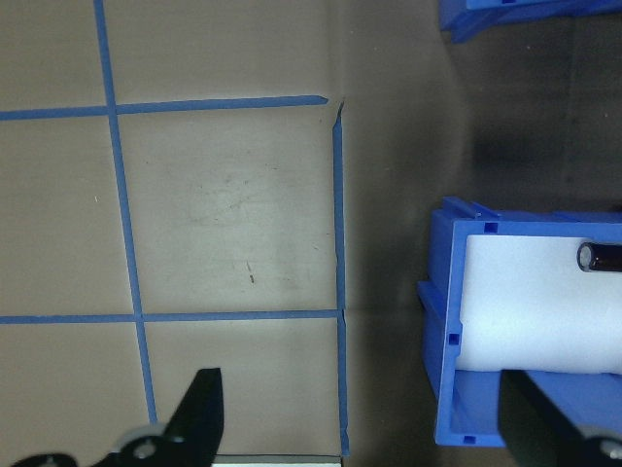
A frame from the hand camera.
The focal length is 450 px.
**Question:** In this image, is pixel [20, 289] over 30 cm away from the camera?
**Answer:** Yes.

**Question:** Along the viewing direction, how far away is pixel [496, 204]?
**Answer:** 48.5 cm.

**Question:** Can you measure pixel [20, 289] to pixel [330, 175]?
**Answer:** 39.3 cm.

**Question:** Say the depth of pixel [408, 288].
**Answer:** 51.1 cm.

**Question:** Along the viewing direction, how far away is pixel [209, 213]?
**Answer:** 50.3 cm.

